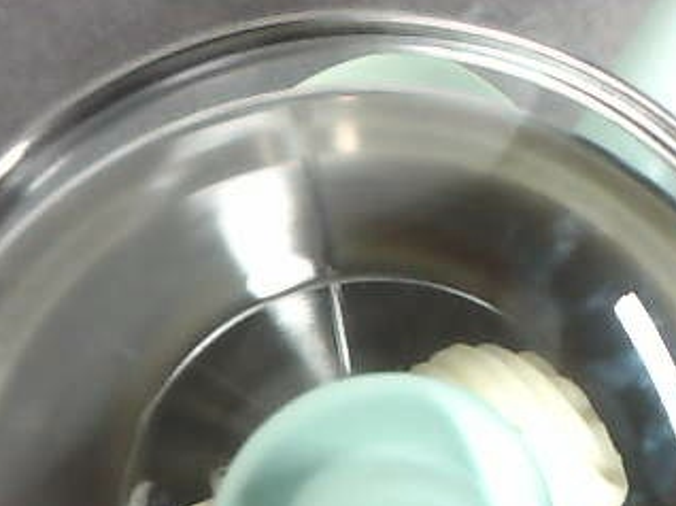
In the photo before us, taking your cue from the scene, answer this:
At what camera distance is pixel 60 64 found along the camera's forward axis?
31.4cm

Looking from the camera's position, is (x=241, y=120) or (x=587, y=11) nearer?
(x=241, y=120)

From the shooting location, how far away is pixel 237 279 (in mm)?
174

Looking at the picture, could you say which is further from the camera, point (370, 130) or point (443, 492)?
point (370, 130)

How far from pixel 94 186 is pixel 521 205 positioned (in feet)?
0.231

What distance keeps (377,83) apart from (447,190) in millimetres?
22

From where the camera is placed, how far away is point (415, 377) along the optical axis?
142 millimetres

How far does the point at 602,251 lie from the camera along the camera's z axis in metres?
0.164

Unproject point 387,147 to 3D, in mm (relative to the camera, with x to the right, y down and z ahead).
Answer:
(8, -18, 164)

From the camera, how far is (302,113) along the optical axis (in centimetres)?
16.2

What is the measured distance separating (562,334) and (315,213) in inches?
1.95

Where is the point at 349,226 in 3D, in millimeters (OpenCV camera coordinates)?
(2, -5, 172)

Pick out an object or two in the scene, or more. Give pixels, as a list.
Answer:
- glass lid [351, 405]

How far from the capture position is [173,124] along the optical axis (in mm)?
162

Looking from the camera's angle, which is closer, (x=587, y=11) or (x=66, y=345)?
(x=66, y=345)

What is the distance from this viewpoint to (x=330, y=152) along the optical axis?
0.165 meters

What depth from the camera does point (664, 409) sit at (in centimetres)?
16.7

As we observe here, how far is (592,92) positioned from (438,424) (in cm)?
6.4
